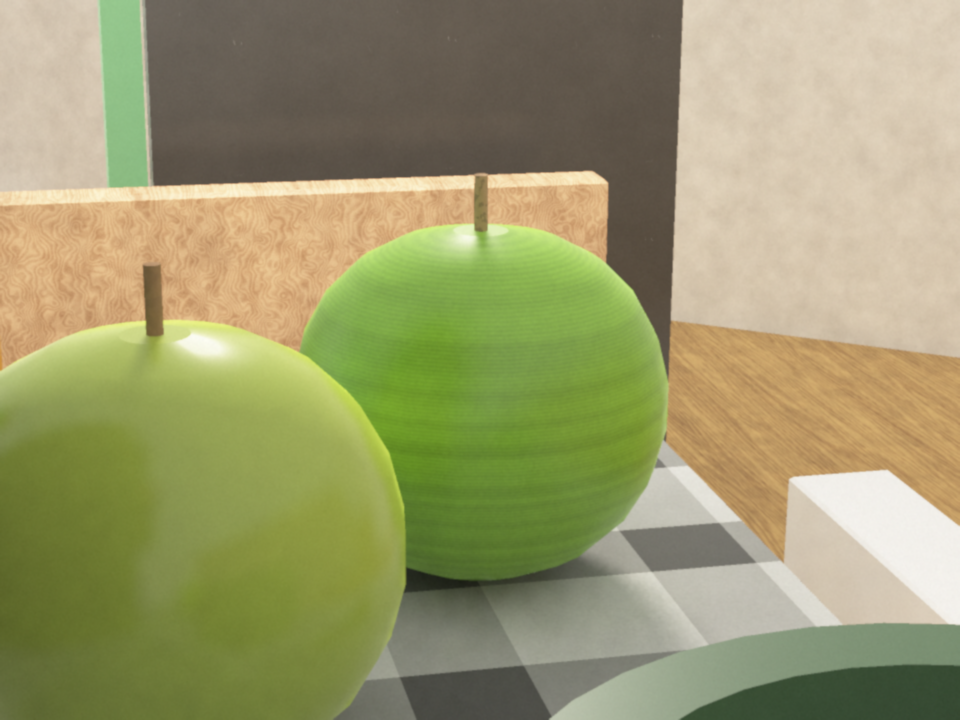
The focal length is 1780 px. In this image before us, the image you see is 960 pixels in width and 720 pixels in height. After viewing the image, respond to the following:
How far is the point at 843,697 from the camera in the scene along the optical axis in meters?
0.19

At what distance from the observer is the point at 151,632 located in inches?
8.93

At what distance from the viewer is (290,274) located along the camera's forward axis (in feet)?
5.12

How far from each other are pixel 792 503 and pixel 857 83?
1.86 metres

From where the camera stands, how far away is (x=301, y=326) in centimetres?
157.5

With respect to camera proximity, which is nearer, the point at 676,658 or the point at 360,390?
the point at 676,658

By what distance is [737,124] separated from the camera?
3.79m

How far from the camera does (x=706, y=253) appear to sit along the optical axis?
3895mm

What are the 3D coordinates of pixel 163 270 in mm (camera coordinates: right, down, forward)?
(-272, -77, 1534)

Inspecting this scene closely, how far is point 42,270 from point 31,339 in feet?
0.20

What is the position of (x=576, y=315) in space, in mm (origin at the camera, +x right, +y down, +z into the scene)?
(17, -8, 306)

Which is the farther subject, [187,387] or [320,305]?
[320,305]

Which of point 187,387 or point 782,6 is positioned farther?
point 782,6

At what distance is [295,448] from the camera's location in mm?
238

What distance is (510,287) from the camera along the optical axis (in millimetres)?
305

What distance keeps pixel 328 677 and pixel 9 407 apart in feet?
0.18

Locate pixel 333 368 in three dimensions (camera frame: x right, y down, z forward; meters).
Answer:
(-0.025, 0.001, 0.308)

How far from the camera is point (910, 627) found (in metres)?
0.20

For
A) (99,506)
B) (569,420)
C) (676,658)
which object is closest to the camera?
(676,658)

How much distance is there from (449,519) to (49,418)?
0.09 m

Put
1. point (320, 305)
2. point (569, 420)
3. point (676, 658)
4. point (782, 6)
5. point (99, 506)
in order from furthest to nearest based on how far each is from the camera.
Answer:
point (782, 6) → point (320, 305) → point (569, 420) → point (99, 506) → point (676, 658)

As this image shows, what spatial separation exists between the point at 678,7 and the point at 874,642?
158.0cm

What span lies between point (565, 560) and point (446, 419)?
0.136ft
